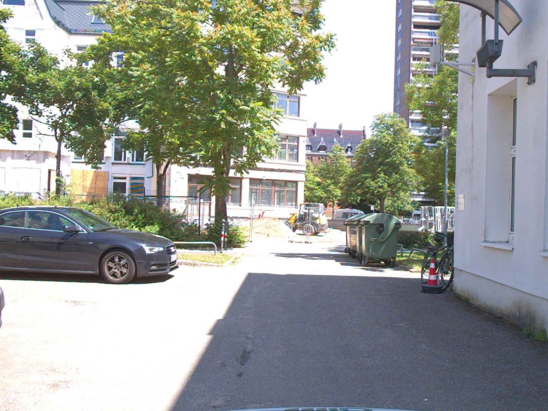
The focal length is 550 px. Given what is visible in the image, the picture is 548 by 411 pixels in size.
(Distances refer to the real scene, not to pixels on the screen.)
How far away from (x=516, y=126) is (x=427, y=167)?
17.3 metres

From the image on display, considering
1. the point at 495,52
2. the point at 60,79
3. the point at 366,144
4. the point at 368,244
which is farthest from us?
the point at 366,144

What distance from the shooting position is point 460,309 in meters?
8.48

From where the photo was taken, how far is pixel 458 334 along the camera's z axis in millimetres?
6812

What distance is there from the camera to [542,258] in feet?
22.1

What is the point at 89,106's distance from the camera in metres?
21.4

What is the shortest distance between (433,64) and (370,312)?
4246mm

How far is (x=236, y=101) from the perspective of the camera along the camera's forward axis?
19274mm

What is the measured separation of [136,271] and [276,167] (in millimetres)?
42163

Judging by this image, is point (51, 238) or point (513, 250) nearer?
point (513, 250)

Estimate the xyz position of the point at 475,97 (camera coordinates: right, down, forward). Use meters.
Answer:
(3.44, -1.76, 9.29)

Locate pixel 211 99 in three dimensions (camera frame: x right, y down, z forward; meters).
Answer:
(-2.43, -3.96, 21.83)

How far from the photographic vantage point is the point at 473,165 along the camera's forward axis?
369 inches

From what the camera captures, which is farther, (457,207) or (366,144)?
(366,144)

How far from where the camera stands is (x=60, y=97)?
18848mm

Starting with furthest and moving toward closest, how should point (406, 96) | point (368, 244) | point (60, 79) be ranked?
point (406, 96) → point (60, 79) → point (368, 244)

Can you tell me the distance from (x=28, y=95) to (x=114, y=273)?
11427mm

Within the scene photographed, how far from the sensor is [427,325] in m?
7.21

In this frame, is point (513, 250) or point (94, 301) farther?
point (94, 301)

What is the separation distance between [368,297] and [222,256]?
7.59 metres

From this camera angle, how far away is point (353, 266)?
49.1ft

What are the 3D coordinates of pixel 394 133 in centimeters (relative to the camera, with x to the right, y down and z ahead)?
(1363, -775, 6226)

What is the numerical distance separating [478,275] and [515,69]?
3.44 meters
